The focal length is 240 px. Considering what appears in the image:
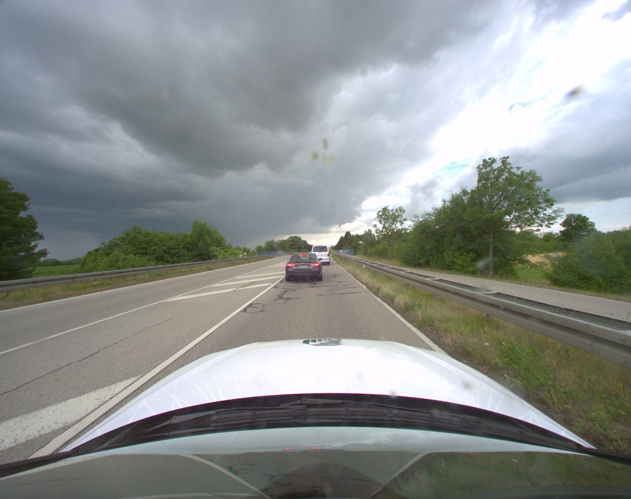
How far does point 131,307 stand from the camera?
6.74 meters

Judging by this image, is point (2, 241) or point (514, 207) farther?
point (2, 241)

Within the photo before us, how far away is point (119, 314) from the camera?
5938 mm

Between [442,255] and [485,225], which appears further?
[442,255]

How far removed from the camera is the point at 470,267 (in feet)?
44.8

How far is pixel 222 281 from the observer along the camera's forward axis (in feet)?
40.4

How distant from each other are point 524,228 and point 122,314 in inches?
600

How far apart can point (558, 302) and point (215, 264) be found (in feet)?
73.4

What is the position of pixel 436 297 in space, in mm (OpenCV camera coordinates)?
(3041, 1187, 5924)

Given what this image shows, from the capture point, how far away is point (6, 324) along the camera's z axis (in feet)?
17.6

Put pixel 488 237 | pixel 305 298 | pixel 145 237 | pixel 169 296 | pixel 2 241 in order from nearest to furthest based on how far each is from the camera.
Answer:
1. pixel 305 298
2. pixel 169 296
3. pixel 488 237
4. pixel 2 241
5. pixel 145 237

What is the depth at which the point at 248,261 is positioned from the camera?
102 ft

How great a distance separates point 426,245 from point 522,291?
8972mm

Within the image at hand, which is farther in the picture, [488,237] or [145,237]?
[145,237]

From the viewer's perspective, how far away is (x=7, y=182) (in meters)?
17.1

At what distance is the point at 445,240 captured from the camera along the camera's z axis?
46.7 feet

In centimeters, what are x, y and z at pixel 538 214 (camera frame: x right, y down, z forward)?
(1032, -161, 1083)

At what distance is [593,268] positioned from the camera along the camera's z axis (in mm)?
8038

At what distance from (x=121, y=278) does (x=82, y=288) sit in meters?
2.12

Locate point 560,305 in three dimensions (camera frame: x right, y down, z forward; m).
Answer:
(6.12, 1.37, 5.87)

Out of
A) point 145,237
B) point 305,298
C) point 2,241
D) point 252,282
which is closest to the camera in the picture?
point 305,298

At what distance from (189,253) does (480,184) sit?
85.6ft

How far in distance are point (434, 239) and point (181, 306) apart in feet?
50.7
